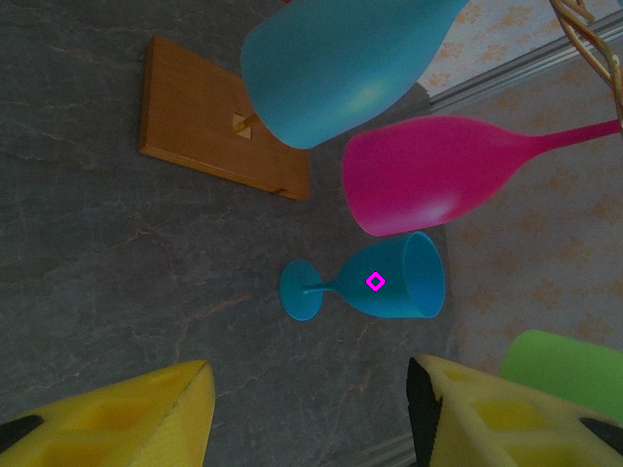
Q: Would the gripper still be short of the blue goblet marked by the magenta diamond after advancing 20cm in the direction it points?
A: yep
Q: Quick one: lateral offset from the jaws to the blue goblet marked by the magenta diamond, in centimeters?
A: right 5.9
